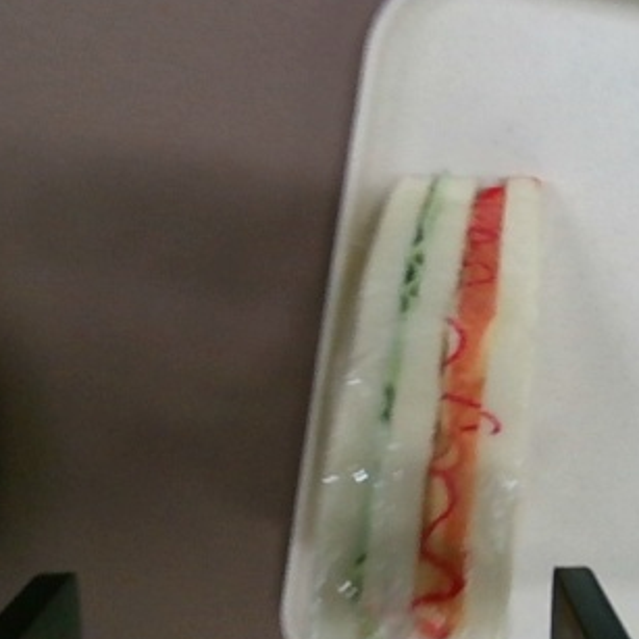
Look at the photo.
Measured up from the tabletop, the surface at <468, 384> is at 75 mm.
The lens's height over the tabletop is 271 mm.
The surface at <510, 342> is 64 mm above the tabletop.
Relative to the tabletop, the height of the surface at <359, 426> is 80 mm.
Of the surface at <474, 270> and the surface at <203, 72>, the surface at <474, 270> is higher.
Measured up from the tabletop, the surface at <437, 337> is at 69 mm.
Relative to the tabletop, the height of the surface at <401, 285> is 56 mm.
